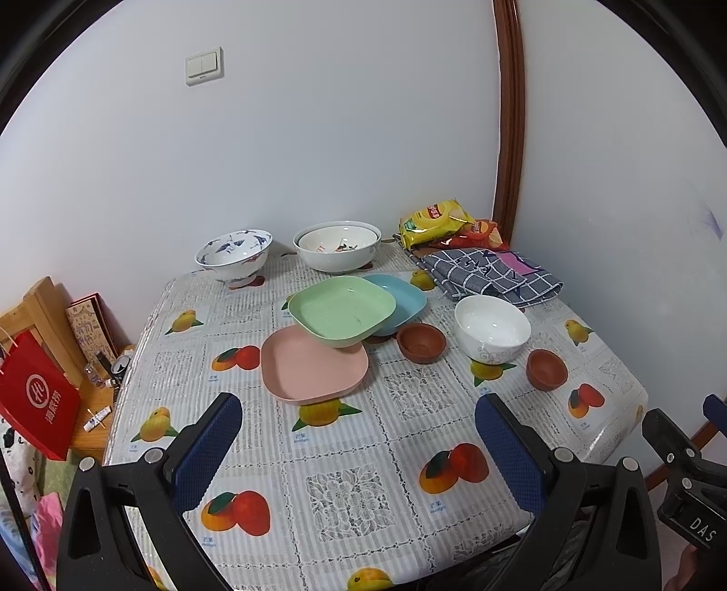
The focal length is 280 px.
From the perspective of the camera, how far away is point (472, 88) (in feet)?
1.759

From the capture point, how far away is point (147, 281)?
2.025 feet

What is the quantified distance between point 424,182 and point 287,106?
1.339 ft

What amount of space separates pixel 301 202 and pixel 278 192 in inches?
2.43

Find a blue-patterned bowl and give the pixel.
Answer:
[234,255]

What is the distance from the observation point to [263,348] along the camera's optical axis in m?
0.385

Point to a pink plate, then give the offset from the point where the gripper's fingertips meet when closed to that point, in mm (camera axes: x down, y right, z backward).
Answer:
(314, 366), offset (36, -64, -258)

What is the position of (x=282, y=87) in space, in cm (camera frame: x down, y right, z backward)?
(-52.1, -17.5, -45.9)

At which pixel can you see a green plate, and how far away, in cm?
(342,310), 44.1 cm

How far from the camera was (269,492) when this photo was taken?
0.810 feet

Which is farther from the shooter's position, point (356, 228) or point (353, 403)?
point (356, 228)

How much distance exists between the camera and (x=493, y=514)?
0.706ft

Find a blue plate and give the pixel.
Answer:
(400, 300)

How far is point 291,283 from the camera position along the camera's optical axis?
1.872ft

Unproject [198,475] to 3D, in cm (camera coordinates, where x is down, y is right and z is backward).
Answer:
(5.1, -5.2, -6.8)

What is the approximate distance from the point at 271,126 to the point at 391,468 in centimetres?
68.9

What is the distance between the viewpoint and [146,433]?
0.925 ft

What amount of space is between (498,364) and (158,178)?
0.809 meters

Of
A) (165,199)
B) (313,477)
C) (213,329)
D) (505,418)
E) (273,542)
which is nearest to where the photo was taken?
(505,418)

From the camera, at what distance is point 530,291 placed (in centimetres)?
49.5

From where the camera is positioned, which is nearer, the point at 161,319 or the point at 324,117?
the point at 161,319

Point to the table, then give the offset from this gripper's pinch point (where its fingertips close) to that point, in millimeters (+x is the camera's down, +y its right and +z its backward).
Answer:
(364, 491), offset (148, 5, -121)

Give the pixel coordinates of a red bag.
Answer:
(37, 400)
